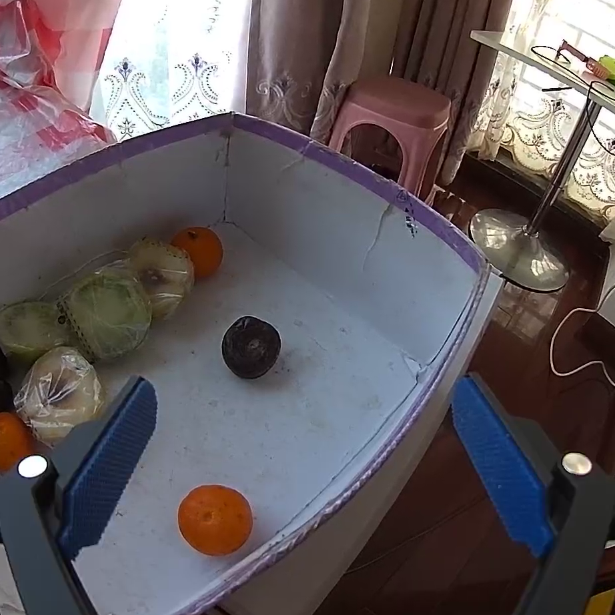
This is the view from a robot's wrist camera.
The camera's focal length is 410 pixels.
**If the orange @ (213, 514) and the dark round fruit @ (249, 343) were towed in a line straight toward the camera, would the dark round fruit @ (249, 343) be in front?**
No

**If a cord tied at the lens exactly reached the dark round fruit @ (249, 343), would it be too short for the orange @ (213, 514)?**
No

